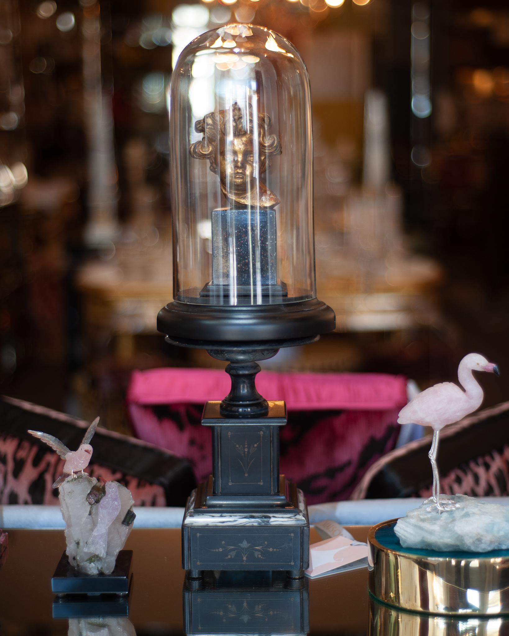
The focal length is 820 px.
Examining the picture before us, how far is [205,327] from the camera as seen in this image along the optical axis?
1109 mm

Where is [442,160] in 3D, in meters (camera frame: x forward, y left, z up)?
(8.32, -1.91, 1.60)

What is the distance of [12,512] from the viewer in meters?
1.39

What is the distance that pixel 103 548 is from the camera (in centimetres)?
112

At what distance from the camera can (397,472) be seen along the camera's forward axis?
4.96 ft

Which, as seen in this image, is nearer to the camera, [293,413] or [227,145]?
[227,145]

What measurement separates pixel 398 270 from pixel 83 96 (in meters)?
4.87

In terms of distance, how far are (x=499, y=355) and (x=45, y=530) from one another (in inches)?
170

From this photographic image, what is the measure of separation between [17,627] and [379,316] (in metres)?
2.77

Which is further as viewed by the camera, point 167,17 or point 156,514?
point 167,17

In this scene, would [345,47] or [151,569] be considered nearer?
[151,569]

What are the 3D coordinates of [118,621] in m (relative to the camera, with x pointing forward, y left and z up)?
(1.07, 0.18, -0.40)

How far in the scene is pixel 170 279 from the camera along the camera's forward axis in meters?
3.85

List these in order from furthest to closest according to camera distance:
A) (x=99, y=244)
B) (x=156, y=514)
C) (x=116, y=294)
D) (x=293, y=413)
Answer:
(x=99, y=244) → (x=116, y=294) → (x=293, y=413) → (x=156, y=514)

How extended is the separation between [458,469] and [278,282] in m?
0.57

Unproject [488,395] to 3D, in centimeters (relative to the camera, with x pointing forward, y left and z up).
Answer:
(443, -127, -42)

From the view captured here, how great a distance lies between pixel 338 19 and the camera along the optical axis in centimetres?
820

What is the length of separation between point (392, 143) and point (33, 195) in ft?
11.5

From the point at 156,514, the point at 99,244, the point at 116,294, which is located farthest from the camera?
the point at 99,244

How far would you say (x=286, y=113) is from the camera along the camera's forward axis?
134 centimetres

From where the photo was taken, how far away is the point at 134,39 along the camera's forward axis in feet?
26.4

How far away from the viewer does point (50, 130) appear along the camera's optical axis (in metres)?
8.02

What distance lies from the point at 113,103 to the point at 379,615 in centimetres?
766
